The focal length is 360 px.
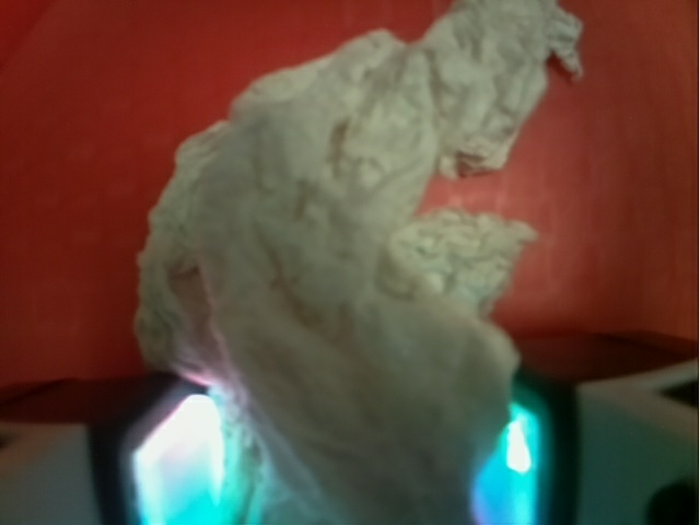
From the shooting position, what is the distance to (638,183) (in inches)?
2.32

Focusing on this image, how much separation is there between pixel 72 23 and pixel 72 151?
27 mm

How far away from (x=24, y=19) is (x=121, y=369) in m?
0.074

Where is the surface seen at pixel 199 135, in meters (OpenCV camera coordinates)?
(-0.024, -0.024, 0.063)

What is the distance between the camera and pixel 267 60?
2.47 inches

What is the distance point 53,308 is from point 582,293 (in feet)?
0.316

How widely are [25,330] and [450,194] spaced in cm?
8.3

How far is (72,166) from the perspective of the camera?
0.065 m

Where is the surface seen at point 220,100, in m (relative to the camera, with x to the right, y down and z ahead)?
(-0.020, -0.030, 0.063)

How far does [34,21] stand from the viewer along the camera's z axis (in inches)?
2.56

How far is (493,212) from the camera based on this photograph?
59 mm

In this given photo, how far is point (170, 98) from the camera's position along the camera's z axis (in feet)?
0.209

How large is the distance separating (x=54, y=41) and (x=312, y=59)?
2.11 inches

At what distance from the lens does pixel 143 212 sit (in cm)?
6.4

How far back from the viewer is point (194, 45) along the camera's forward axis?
0.064 meters

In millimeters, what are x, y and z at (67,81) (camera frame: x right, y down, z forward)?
(-52, -36, 65)

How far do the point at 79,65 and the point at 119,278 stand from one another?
43 millimetres

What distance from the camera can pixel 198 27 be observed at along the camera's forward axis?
64 mm
